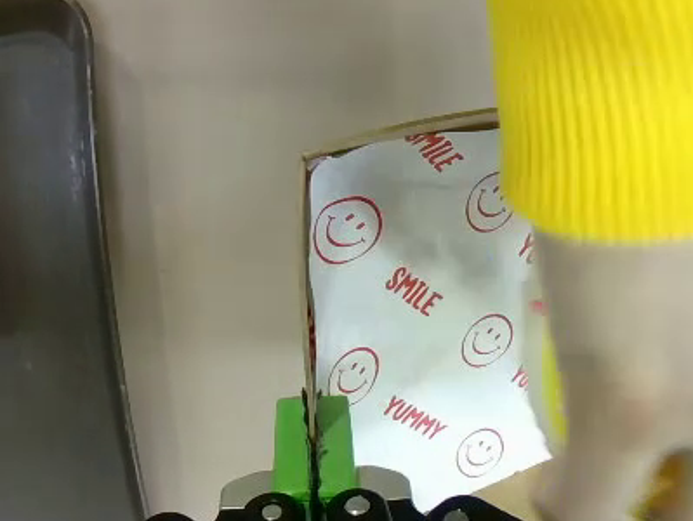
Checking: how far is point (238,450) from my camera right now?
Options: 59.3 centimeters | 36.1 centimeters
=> 36.1 centimeters
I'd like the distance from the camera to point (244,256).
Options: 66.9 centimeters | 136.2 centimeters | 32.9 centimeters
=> 32.9 centimeters
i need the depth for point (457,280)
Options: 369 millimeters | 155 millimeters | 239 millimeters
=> 155 millimeters
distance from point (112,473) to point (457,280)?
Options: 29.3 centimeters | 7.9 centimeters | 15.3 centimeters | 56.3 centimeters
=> 29.3 centimeters
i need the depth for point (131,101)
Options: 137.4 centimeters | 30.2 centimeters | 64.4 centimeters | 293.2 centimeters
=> 30.2 centimeters
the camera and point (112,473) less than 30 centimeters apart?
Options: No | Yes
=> No
